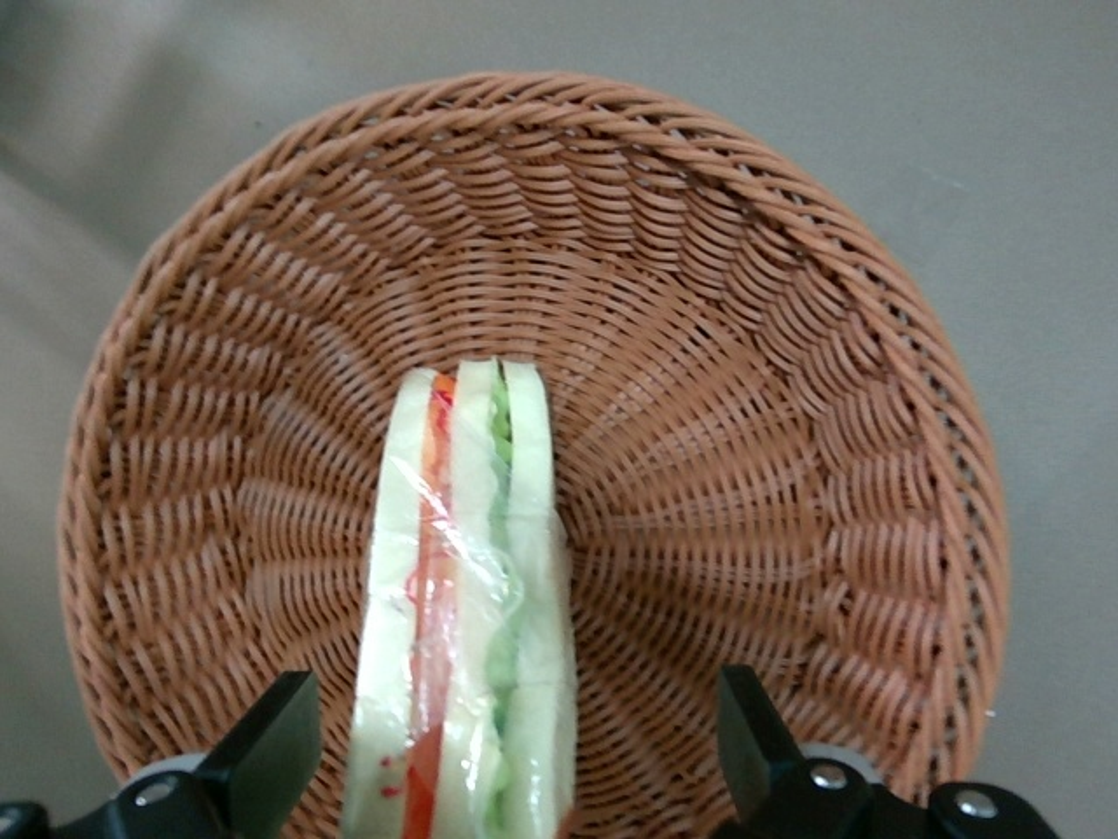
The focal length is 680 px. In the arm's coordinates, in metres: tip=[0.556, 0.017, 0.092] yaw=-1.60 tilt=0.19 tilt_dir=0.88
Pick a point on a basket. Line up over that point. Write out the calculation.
Basket: at (781, 497)
Where the gripper would land: (514, 646)
Error right in the image ~ 0.075 m
Error up in the image ~ 0.025 m
Image right, in the arm's axes = (cos(yaw), sin(yaw)) = (cos(-1.60), sin(-1.60)) = (-0.029, -1.000)
Image up, in the arm's axes = (-sin(yaw), cos(yaw)) = (1.000, -0.029)
Move = error right * image right + error up * image up = 0.075 * (-0.029, -1.000) + 0.025 * (1.000, -0.029) = (0.023, -0.076) m
Goal = tip + move = (0.556, 0.017) + (0.023, -0.076) = (0.579, -0.059) m
Distance to move = sqrt(0.023**2 + (-0.076)**2) = 0.079 m
Lined up to begin with (within 0.02 m)? 0.079 >= 0.02, so no
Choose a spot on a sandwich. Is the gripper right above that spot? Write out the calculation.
Sandwich: at (463, 712)
Where the gripper would land: (514, 646)
Error right in the image ~ -0.010 m
Error up in the image ~ -0.010 m
Image right, in the arm's axes = (cos(yaw), sin(yaw)) = (cos(-1.60), sin(-1.60)) = (-0.029, -1.000)
Image up, in the arm's axes = (-sin(yaw), cos(yaw)) = (1.000, -0.029)
Move = error right * image right + error up * image up = -0.010 * (-0.029, -1.000) + (-0.010) * (1.000, -0.029) = (-0.010, 0.010) m
Goal = tip + move = (0.556, 0.017) + (-0.010, 0.010) = (0.546, 0.027) m
Distance to move = sqrt((-0.010)**2 + 0.010**2) = 0.014 m
Lined up (within 0.02 m)? 0.014 < 0.02, so yes
